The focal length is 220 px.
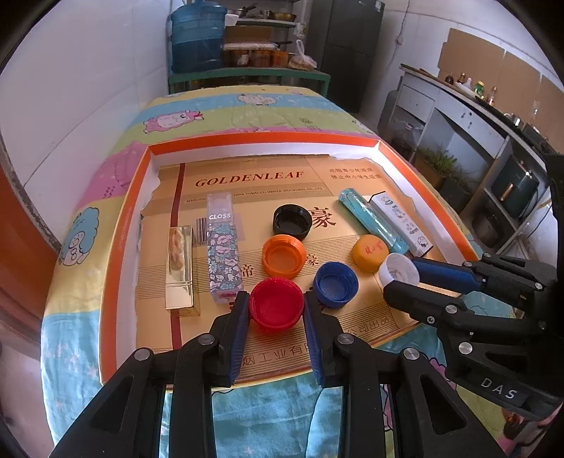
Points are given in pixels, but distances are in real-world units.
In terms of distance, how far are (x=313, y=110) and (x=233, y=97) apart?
19.6 cm

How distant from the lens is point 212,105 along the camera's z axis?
37.9 cm

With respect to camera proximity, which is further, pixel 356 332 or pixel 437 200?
pixel 437 200

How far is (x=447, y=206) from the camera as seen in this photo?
0.808 ft

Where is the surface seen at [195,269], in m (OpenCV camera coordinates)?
(-0.058, 0.020, 0.145)

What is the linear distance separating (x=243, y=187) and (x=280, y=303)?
0.413 ft

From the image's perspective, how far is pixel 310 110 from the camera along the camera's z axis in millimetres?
408

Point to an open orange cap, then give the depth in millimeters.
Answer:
[284,255], 155 millimeters

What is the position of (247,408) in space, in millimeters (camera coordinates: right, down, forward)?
(-17, 94, 96)

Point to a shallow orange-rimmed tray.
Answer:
(120, 229)

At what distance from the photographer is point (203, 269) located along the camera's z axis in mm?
146

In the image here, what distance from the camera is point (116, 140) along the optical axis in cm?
28.5

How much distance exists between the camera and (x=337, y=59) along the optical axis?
1.461 metres

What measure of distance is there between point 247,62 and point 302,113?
0.785 metres

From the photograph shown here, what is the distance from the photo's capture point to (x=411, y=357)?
62mm

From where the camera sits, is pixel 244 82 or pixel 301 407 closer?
pixel 301 407

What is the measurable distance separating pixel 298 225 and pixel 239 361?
0.113 m

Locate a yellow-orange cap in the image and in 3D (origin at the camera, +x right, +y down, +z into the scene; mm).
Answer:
(372,252), at (74, 8, 158)

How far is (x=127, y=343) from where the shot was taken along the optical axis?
0.329ft

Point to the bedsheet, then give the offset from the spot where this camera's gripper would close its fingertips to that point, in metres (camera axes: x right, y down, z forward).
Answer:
[247,113], offset (-0.057, -0.275, 0.224)

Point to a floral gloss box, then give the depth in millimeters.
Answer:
(222,247), 136 millimeters

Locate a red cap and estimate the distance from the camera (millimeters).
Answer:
[277, 310], 122 millimeters

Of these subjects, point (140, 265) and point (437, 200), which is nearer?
point (140, 265)
